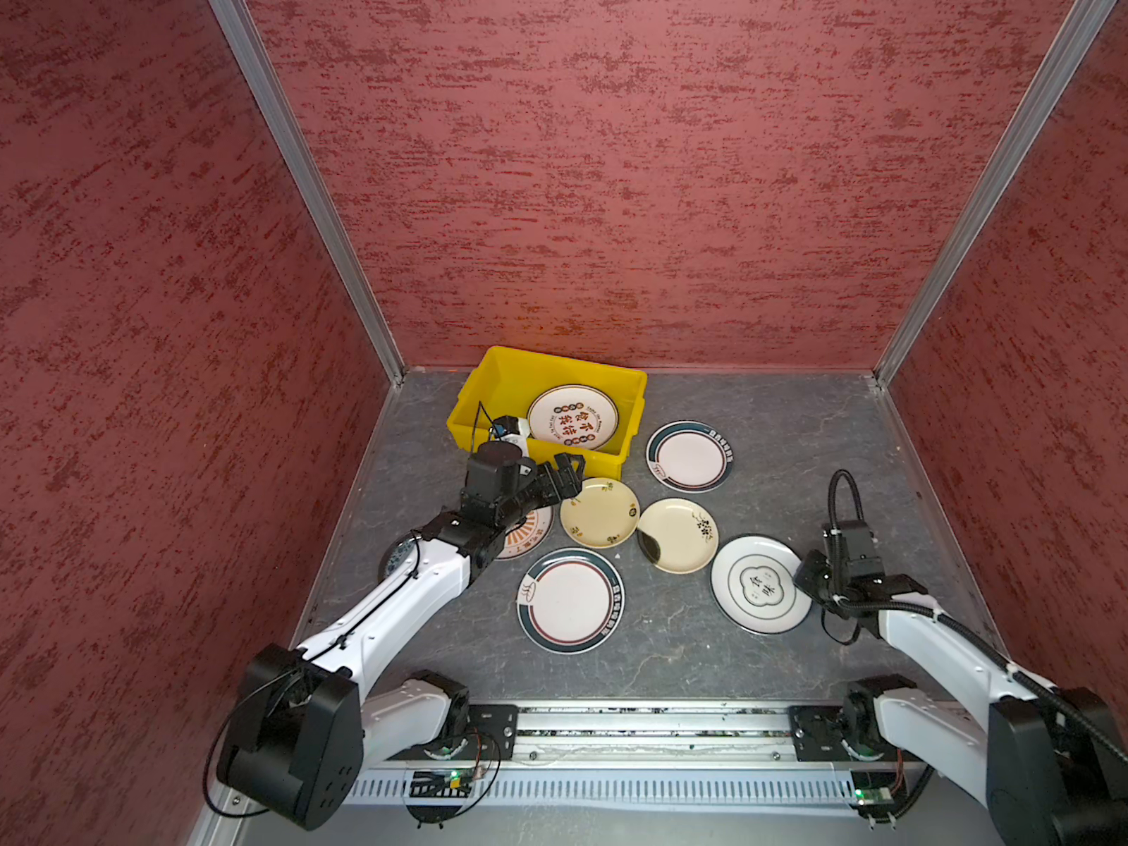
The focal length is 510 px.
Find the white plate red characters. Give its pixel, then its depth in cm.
(572, 416), 113.0 cm
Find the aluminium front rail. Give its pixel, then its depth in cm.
(551, 734), 76.3 cm
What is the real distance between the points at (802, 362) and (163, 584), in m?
1.25
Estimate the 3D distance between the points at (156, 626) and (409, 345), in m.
0.75
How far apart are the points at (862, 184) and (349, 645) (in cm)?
104.3
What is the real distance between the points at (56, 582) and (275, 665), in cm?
29.8
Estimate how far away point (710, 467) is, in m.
1.07
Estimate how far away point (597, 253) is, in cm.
103.0
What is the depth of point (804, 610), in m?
0.87
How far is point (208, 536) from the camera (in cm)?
70.1
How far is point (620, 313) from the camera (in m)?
1.15
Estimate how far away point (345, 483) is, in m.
1.06
